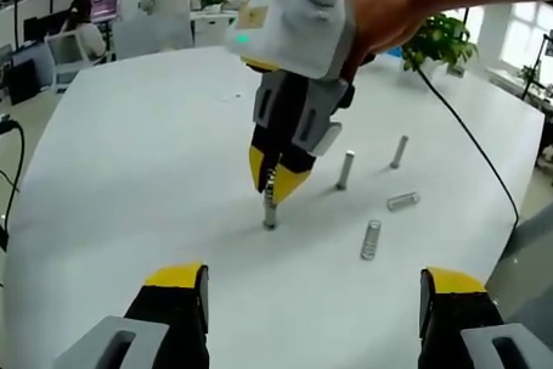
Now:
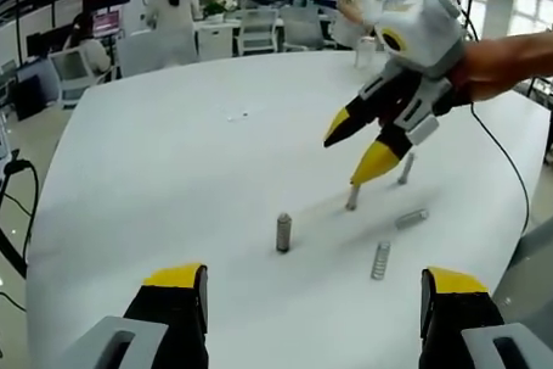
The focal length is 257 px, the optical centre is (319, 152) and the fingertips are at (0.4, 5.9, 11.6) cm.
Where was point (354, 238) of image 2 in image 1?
[344, 217]
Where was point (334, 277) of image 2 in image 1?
[324, 256]
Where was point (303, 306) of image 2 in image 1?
[291, 286]
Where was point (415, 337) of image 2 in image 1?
[410, 329]
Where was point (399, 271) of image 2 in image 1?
[390, 253]
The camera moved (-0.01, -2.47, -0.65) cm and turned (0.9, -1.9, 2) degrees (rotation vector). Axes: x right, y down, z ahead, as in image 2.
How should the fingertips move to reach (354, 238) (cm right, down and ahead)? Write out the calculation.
In image 1: (344, 217)
Lens distortion: too large to triangulate
Depth by eye ≈ 31.4 cm
Right of the camera ≈ 4.5 cm
Down from the camera ≈ 10.9 cm
From the fingertips = (right, down, depth) − fingertips = (4.5, 10.9, 31.4) − (0.4, 5.9, 11.6) = (4.1, 5.0, 19.8) cm
Would closing now pinch that exact spot? no
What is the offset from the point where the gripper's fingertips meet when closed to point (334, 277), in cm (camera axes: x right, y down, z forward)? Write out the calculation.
In image 1: (324, 256)
Lens distortion: too large to triangulate
Depth by eye ≈ 26.3 cm
Right of the camera ≈ 1.7 cm
Down from the camera ≈ 13.8 cm
From the fingertips = (right, down, depth) − fingertips = (1.7, 13.8, 26.3) − (0.4, 5.9, 11.6) = (1.3, 7.9, 14.7) cm
Would closing now pinch that exact spot? no
